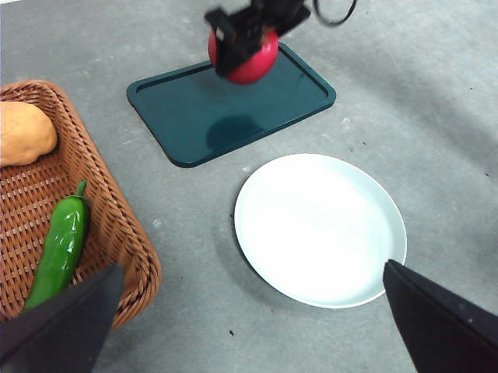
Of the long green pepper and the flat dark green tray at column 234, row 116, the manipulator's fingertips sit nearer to the long green pepper.
